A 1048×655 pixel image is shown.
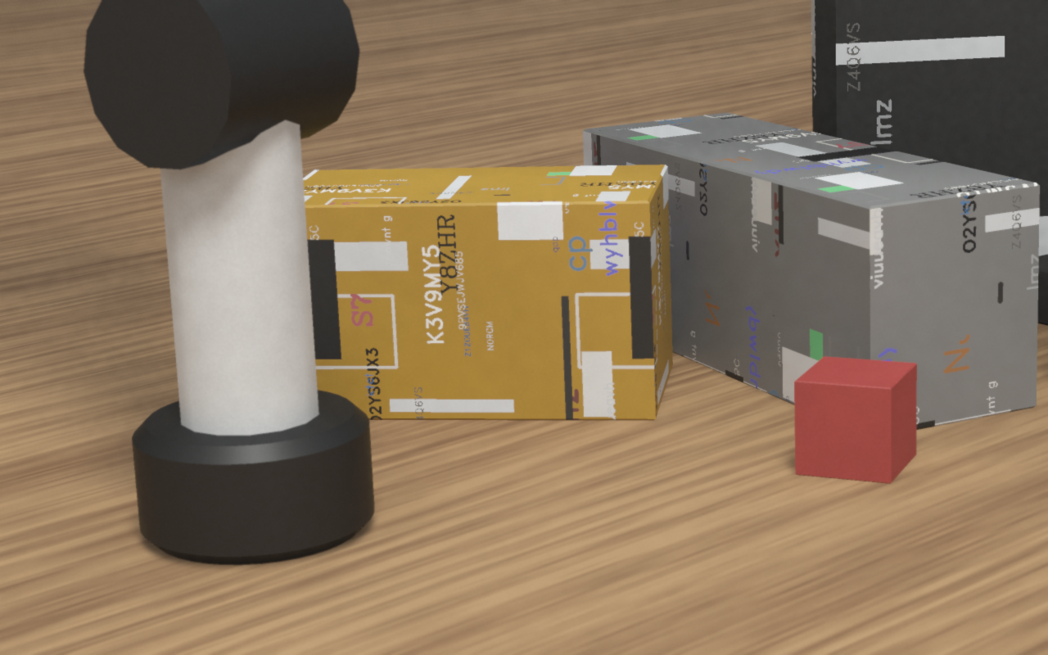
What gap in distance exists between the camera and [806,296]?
732 mm

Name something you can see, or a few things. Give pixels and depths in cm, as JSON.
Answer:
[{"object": "box", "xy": [842, 259], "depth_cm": 70.8}]

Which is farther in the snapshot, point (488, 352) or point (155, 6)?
point (488, 352)

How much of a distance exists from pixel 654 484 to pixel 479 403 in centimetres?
9.4

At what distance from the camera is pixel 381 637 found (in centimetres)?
56.2

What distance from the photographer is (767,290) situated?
75.4 centimetres

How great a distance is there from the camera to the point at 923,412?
71.5cm

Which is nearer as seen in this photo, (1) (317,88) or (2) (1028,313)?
(1) (317,88)

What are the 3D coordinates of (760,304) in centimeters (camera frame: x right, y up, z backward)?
(8.2, 0.8, -76.0)

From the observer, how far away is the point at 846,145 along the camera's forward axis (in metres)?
0.803

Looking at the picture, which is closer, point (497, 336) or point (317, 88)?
point (317, 88)

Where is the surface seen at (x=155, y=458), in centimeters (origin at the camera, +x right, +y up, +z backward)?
(-10.3, -3.7, -61.7)

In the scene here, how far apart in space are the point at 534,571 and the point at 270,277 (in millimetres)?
110

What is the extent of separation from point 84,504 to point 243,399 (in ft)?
0.292

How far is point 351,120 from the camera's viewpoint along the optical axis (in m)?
1.432

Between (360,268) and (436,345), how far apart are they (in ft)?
0.120

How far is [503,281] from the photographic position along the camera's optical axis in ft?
2.410

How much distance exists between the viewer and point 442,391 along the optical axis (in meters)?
0.747
